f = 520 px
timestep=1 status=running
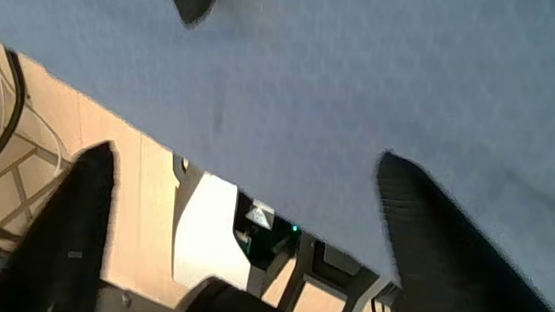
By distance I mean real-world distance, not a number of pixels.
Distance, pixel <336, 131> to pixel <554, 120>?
6.7 cm
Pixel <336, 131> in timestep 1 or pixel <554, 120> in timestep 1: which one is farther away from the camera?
Pixel <336, 131> in timestep 1
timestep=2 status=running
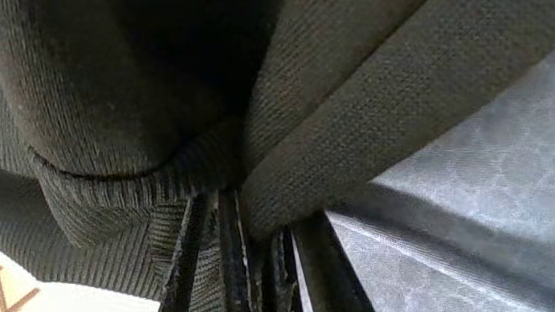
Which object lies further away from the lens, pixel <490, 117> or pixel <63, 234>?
Pixel <63, 234>
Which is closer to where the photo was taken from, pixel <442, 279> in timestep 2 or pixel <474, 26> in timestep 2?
Pixel <474, 26> in timestep 2
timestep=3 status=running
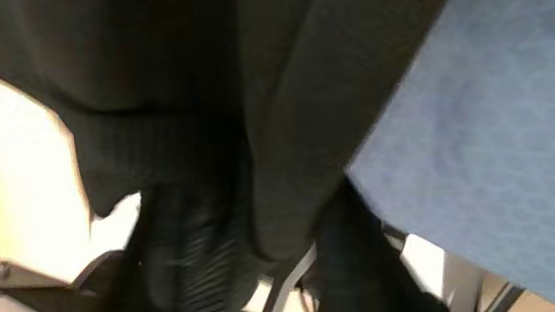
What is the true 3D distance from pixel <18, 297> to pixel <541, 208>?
32.2 cm
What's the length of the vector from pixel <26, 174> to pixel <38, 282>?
114.3 cm
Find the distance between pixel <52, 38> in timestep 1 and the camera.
25.1 cm
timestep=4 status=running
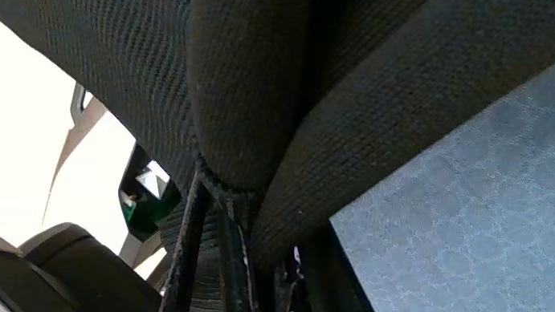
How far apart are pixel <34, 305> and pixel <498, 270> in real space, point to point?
28.1 cm
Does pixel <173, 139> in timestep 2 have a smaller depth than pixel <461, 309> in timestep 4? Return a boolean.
True
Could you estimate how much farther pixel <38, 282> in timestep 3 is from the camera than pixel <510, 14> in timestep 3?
23.1 cm
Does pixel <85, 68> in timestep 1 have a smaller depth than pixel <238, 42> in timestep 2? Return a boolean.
False
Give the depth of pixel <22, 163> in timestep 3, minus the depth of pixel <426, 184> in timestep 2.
124.2 cm
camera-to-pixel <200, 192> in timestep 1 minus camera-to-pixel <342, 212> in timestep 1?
58.1 cm
